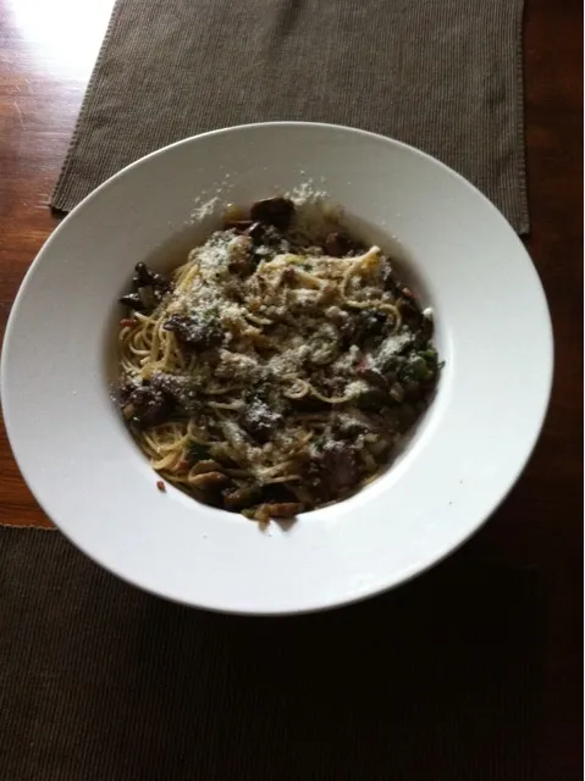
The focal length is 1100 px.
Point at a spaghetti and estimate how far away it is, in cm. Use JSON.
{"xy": [274, 364], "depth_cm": 58.3}
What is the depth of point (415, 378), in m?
0.575
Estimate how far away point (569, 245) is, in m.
0.658
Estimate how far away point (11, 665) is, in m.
0.574
